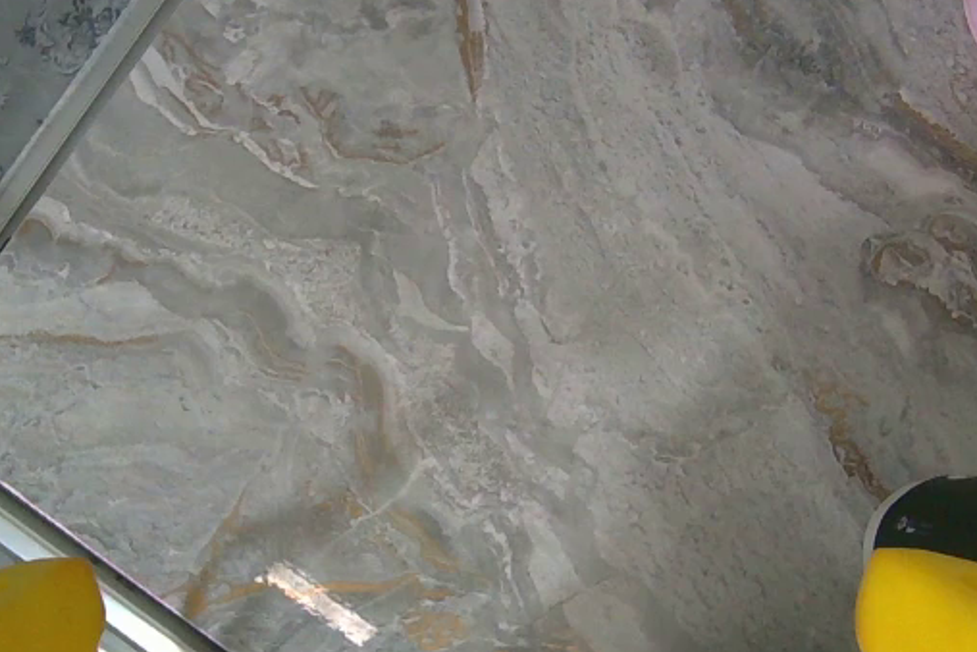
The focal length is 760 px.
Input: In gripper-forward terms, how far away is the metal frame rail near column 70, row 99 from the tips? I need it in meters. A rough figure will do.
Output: 0.28 m
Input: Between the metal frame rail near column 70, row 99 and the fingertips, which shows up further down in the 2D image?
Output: The fingertips
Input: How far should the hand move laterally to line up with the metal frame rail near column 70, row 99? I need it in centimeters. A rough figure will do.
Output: Left: 19 cm
